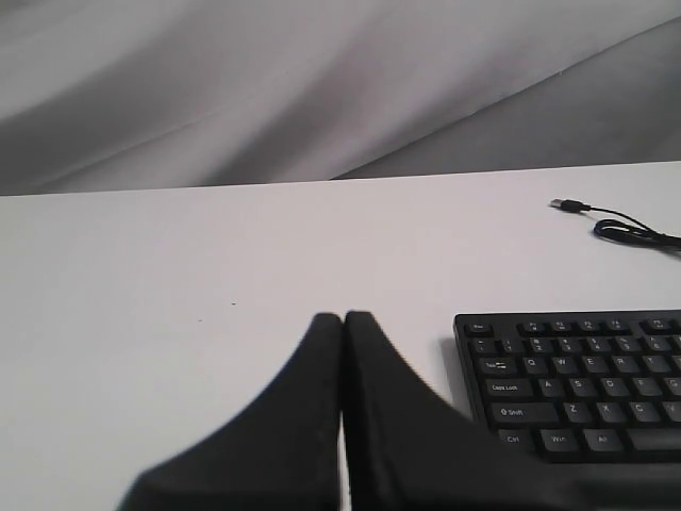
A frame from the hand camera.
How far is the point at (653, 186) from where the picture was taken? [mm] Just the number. 587
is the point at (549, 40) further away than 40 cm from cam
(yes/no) Yes
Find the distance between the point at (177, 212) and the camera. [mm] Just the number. 584
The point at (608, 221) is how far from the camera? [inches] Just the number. 20.2
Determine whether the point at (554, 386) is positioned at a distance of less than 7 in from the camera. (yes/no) No
